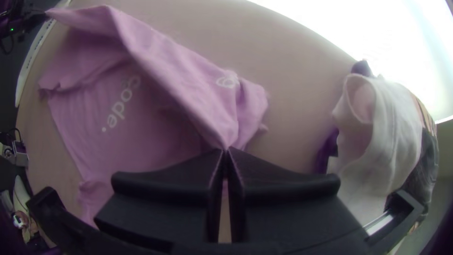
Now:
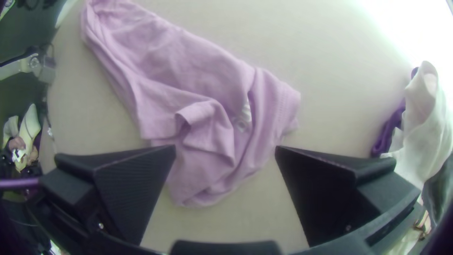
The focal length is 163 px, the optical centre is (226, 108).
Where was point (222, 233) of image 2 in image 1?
out of view
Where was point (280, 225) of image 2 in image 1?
out of view
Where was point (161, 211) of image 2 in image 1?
out of view
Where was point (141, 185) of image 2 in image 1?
on the gripper
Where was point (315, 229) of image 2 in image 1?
on the gripper
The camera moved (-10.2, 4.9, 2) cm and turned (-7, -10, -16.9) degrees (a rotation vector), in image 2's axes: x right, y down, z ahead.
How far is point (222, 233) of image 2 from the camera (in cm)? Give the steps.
Match in image 1: out of view, so can't triangulate
Estimated depth: about 17.1 cm
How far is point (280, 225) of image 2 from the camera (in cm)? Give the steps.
Match in image 1: out of view, so can't triangulate
Estimated depth: about 16.3 cm
